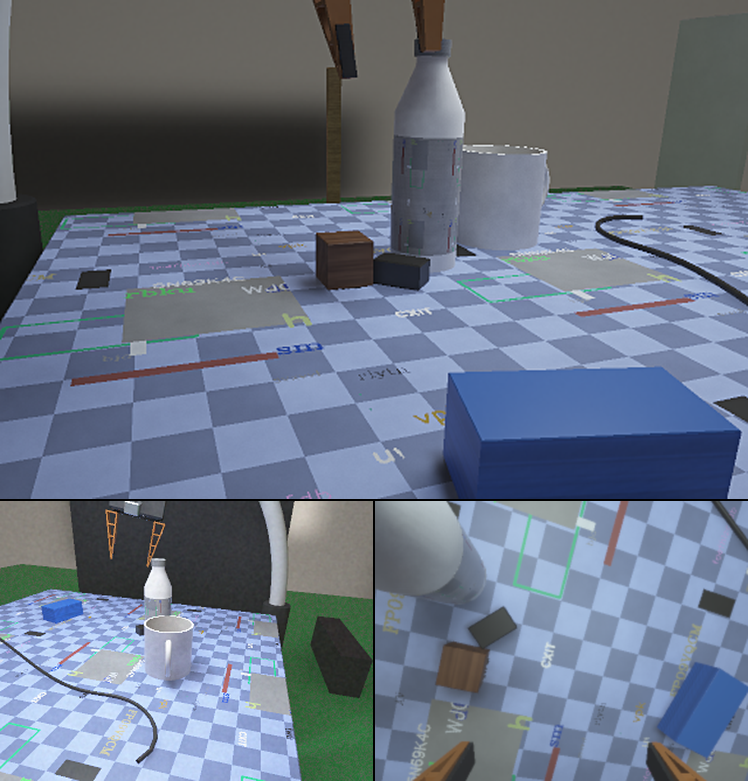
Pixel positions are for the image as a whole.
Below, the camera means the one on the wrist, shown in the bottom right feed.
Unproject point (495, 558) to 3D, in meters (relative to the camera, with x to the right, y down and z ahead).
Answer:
(-0.065, -0.082, 0.258)

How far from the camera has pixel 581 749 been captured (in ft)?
0.963

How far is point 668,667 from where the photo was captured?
0.302 metres

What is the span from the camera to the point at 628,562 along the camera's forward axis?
0.281 m

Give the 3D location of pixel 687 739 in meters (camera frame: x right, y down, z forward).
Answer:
(0.140, 0.109, 0.271)

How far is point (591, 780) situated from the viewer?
30.0 centimetres

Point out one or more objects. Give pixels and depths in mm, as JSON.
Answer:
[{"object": "block", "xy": [462, 666], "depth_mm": 226}]

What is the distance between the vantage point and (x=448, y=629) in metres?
0.256

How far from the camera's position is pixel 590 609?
27.9cm

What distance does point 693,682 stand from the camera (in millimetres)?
292

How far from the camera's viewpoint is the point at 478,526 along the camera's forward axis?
253mm
